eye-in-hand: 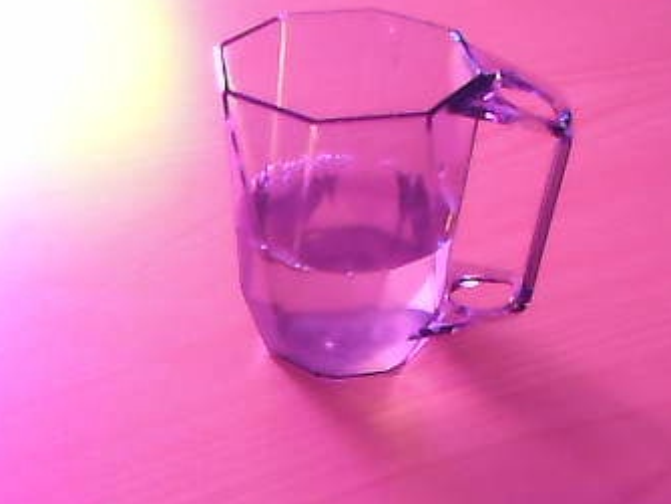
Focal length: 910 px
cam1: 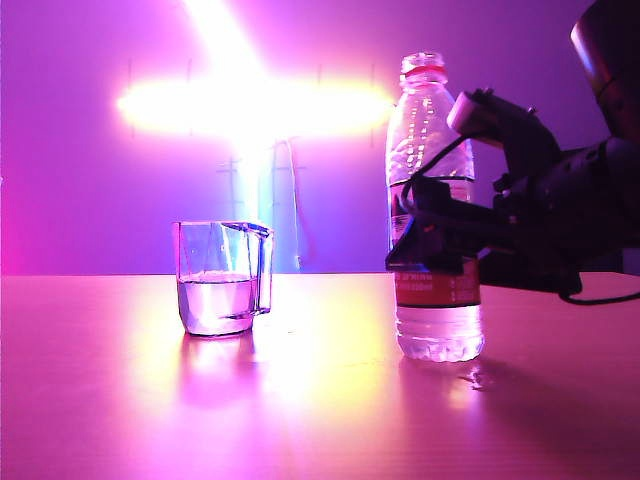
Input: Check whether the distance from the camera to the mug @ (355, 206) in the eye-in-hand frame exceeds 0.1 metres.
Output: yep
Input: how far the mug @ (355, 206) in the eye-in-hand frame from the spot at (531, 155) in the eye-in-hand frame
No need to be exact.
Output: approximately 0.19 metres
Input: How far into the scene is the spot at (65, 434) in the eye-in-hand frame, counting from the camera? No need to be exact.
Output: approximately 0.29 metres
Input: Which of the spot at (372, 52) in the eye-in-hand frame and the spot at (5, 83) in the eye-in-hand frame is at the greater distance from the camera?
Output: the spot at (5, 83) in the eye-in-hand frame
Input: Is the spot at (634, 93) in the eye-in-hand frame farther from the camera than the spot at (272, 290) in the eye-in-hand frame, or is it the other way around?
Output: the spot at (634, 93) in the eye-in-hand frame
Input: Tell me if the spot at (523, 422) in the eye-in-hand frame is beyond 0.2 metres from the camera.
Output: yep
